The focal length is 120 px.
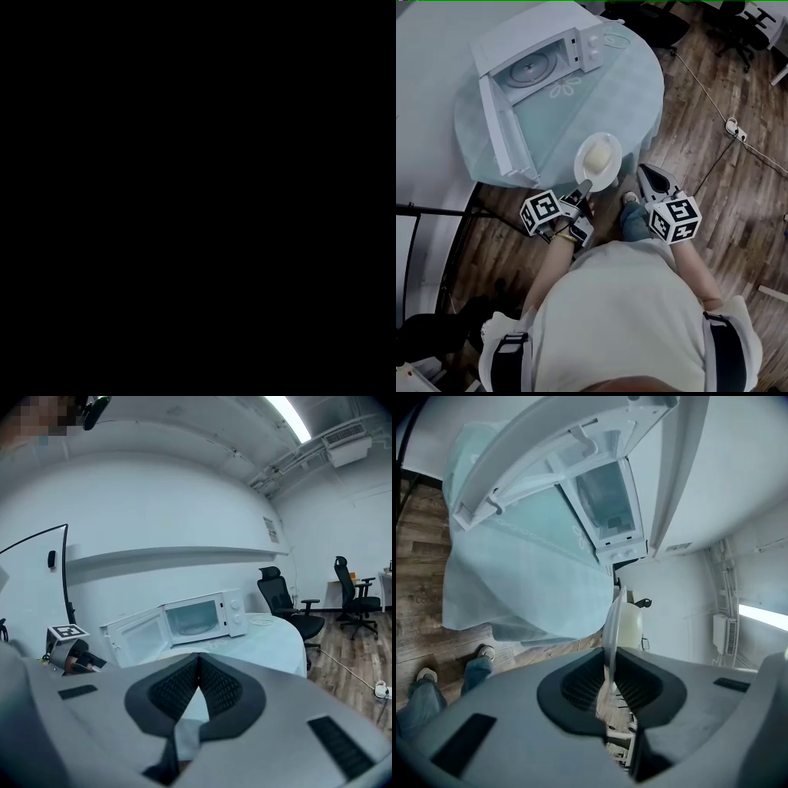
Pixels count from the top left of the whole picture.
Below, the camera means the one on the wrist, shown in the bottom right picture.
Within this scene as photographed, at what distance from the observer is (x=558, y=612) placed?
11.13 inches

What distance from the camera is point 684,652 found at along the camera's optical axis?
229.3cm

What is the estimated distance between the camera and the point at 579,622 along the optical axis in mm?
359

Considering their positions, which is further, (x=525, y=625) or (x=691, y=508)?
(x=691, y=508)

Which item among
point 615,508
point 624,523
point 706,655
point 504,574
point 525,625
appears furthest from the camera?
point 706,655

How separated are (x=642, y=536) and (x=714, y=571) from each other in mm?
3236

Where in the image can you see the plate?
(614, 622)

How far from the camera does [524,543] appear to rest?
0.218m

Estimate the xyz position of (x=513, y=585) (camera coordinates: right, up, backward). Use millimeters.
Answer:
(-140, 11, -190)

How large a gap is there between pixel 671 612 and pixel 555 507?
10.252 ft

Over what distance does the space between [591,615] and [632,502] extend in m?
0.456

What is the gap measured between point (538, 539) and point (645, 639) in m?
3.093

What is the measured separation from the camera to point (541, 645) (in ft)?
1.415

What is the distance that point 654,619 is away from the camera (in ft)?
8.699

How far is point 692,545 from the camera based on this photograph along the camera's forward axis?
174.8cm

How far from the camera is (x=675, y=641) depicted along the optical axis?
241.4 centimetres

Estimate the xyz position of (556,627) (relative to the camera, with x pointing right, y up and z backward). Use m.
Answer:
(-0.084, -0.085, -0.269)

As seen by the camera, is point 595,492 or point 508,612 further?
point 595,492
